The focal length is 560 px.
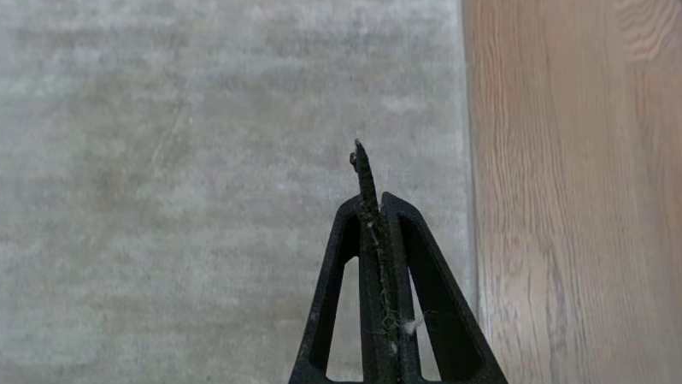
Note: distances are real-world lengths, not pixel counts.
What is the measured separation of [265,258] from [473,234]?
293 mm

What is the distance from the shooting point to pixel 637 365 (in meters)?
0.700

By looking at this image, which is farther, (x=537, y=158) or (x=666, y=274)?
(x=537, y=158)

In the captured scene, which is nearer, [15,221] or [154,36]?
[15,221]

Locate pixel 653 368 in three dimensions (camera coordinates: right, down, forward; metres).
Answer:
(0.404, 0.229, 0.698)

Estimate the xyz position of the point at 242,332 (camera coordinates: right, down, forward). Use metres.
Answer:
(-0.130, 0.185, 0.702)

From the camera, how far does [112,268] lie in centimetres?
74.0

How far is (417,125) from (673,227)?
15.61 inches

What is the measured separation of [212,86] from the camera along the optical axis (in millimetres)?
885

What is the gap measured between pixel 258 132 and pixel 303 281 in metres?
0.249

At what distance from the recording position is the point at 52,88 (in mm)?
876

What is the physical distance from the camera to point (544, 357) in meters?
0.703

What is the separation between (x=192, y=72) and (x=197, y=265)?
332 millimetres

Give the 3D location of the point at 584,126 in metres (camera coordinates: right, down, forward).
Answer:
(0.378, -0.100, 0.873)

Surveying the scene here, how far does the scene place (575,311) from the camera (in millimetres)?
732

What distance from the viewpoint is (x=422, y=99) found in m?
0.880

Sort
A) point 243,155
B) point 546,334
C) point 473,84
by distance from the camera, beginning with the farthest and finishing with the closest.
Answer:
point 473,84 > point 243,155 > point 546,334

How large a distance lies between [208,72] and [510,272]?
21.93 inches

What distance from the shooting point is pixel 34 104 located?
86.1cm

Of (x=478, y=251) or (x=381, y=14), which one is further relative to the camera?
(x=381, y=14)

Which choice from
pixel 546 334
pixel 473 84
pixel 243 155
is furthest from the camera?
pixel 473 84

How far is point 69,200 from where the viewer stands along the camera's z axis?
78.6 cm

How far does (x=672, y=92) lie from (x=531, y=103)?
0.232 meters
